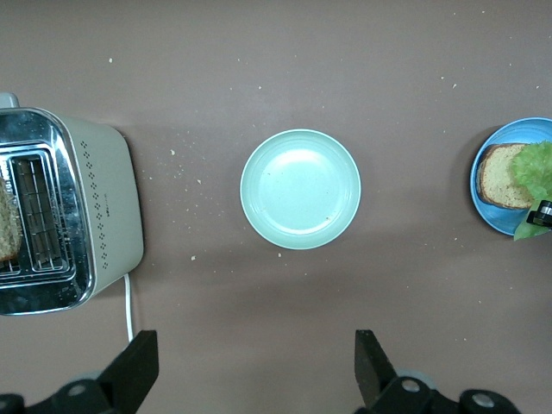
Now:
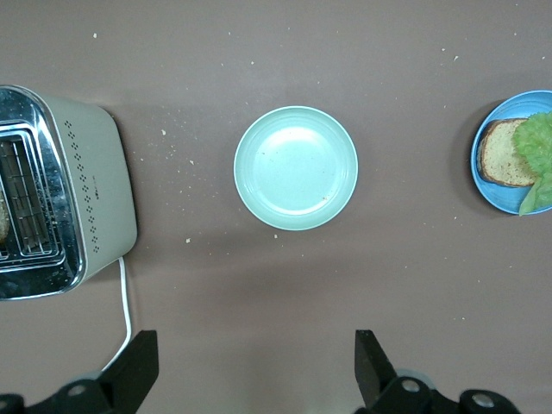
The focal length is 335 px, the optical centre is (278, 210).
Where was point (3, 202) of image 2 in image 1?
[18, 218]
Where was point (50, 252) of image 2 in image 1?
[61, 268]
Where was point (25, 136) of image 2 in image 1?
[43, 156]
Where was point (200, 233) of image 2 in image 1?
[205, 251]
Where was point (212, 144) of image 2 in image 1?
[219, 164]
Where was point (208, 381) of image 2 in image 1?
[209, 400]
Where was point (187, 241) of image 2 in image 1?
[192, 258]
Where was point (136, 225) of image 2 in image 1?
[143, 242]
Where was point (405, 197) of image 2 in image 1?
[407, 218]
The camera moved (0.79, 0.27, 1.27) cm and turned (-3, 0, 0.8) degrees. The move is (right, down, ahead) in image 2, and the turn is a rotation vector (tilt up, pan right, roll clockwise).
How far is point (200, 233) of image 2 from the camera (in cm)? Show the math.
Match in image 1: (205, 251)
Lens distortion: small
With the camera's turn undone = (205, 251) rotated by (3, 0, -0.8) degrees = (206, 234)
Disparity in x = 206 - 200 = 6 px, too small to triangulate
Estimated depth ≈ 57.4 cm
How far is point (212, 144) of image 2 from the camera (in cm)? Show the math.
Match in image 1: (219, 164)
Lens distortion: small
With the camera's turn undone = (219, 164) rotated by (3, 0, -0.8) degrees = (218, 147)
Disparity in x = 218 - 212 = 6 px, too small to triangulate
Estimated depth ≈ 54.8 cm
